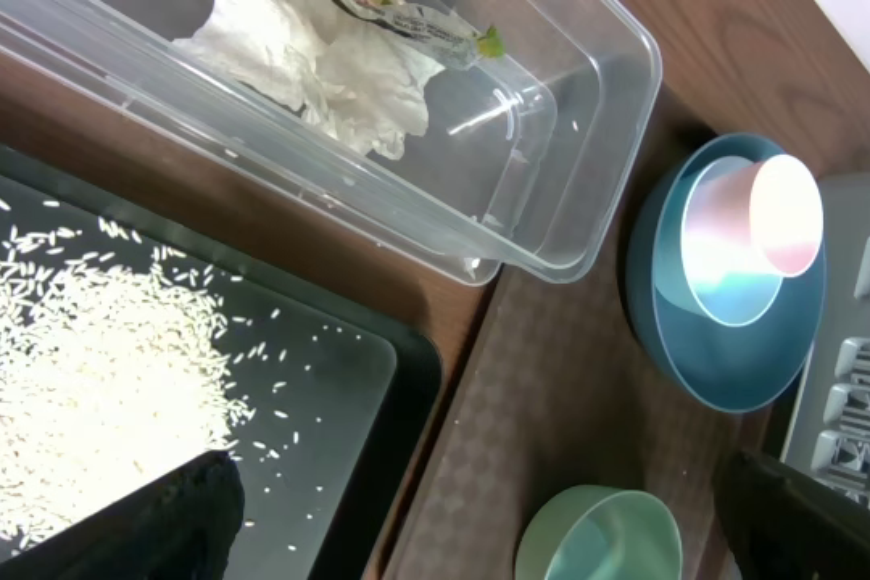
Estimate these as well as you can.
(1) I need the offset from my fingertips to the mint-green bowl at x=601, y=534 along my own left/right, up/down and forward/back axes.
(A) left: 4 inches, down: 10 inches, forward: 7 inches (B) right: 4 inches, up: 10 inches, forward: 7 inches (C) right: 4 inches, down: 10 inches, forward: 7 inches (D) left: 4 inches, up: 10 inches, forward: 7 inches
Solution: (C)
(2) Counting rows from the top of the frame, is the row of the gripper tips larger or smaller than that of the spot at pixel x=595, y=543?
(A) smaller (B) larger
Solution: (A)
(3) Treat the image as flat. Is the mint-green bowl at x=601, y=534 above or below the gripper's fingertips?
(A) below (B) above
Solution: (A)
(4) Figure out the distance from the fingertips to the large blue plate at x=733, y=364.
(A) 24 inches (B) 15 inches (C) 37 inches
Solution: (B)
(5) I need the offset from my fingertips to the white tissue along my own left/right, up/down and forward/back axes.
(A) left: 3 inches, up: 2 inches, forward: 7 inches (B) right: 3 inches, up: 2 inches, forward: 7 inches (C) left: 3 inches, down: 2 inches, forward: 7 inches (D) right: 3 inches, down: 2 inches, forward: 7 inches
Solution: (A)
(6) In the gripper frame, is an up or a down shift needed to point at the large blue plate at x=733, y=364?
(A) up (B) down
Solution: (B)
